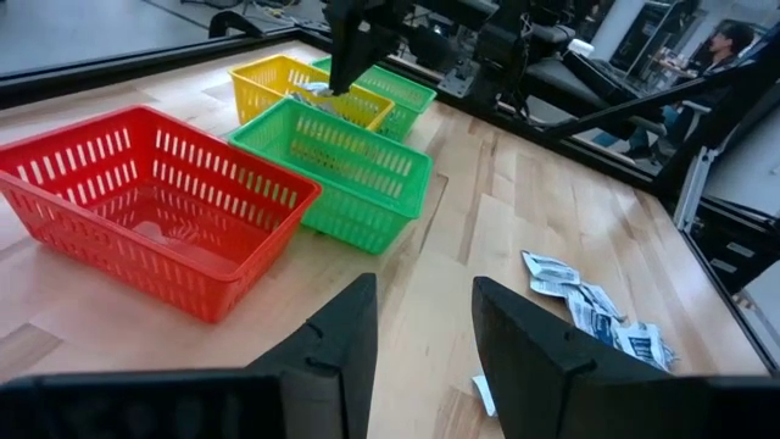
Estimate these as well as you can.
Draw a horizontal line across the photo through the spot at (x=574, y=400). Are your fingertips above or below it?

above

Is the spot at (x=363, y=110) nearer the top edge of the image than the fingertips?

yes

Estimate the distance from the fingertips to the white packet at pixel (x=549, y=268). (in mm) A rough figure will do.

approximately 333 mm

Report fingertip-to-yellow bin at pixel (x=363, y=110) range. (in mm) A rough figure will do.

approximately 424 mm

